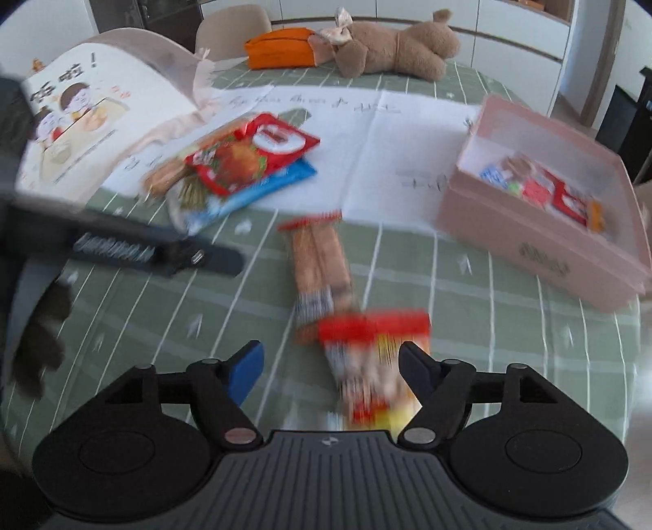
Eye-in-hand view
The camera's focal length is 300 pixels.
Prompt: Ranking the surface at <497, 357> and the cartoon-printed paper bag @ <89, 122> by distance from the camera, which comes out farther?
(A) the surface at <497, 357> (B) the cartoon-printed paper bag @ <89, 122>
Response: B

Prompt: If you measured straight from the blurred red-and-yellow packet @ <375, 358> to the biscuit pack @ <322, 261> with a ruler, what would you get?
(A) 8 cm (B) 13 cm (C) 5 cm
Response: A

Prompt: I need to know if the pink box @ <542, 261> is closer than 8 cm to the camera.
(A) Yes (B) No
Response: B

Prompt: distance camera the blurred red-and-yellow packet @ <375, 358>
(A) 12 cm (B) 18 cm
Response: B

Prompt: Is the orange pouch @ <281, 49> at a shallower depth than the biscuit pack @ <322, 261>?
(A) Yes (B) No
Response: B

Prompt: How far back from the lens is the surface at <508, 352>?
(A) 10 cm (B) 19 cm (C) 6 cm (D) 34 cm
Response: B

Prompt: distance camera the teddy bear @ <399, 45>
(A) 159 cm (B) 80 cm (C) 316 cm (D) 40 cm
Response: D

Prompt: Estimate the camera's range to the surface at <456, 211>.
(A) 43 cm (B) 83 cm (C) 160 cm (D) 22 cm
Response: D

